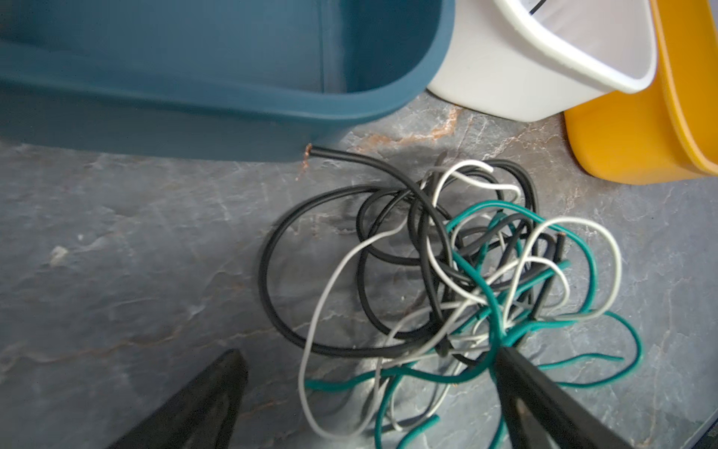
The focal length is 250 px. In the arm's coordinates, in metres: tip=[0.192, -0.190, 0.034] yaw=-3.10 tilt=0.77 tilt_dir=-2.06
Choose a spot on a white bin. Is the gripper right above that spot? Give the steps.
White bin: pixel (524, 66)
Going straight down, the gripper lands at: (347, 356)
Error right in the image ≈ 0.070 m
Error up in the image ≈ 0.120 m
Image right, in the arm's axes = (cos(yaw), sin(yaw)) = (cos(-3.10), sin(-3.10)) = (-0.999, -0.042)
Image up, in the arm's axes = (-sin(yaw), cos(yaw)) = (0.042, -0.999)
Move = error right * image right + error up * image up = 0.070 * (-0.999, -0.042) + 0.120 * (0.042, -0.999) = (-0.065, -0.123) m
New position = tip + move = (0.192, -0.190) + (-0.065, -0.123) = (0.127, -0.313) m
Distance to move = sqrt((-0.065)^2 + (-0.123)^2) = 0.139 m
Lined up (within 0.02 m)? 0.139 >= 0.02, so no
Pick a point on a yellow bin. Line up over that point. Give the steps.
Yellow bin: pixel (644, 137)
Going straight down, the gripper lands at: (347, 356)
Error right in the image ≈ 0.204 m
Error up in the image ≈ 0.117 m
Image right, in the arm's axes = (cos(yaw), sin(yaw)) = (cos(-3.10), sin(-3.10)) = (-0.999, -0.042)
Image up, in the arm's axes = (-sin(yaw), cos(yaw)) = (0.042, -0.999)
Move = error right * image right + error up * image up = 0.204 * (-0.999, -0.042) + 0.117 * (0.042, -0.999) = (-0.199, -0.125) m
New position = tip + move = (0.192, -0.190) + (-0.199, -0.125) = (-0.007, -0.315) m
Distance to move = sqrt((-0.199)^2 + (-0.125)^2) = 0.235 m
Lined up before the move (within 0.02 m)? 0.235 >= 0.02, so no
